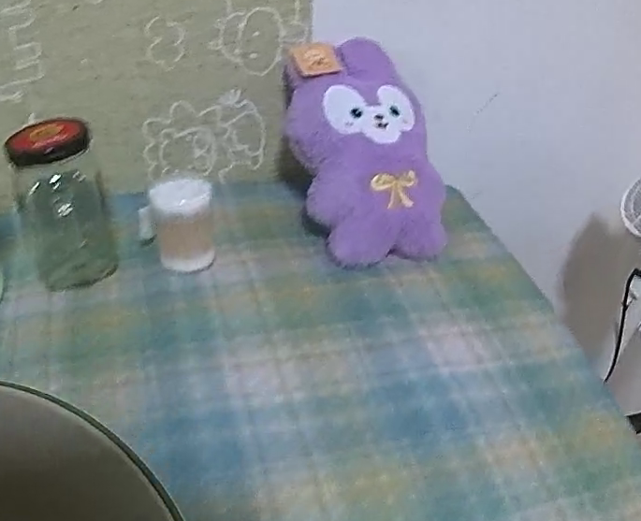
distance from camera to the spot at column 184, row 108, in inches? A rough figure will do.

22

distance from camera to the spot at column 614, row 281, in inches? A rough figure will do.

36

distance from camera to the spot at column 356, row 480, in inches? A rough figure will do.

14

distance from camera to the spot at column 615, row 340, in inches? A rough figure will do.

29

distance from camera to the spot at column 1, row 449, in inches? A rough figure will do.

4

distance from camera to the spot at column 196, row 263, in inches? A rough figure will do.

20

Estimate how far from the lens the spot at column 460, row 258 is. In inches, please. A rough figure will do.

22

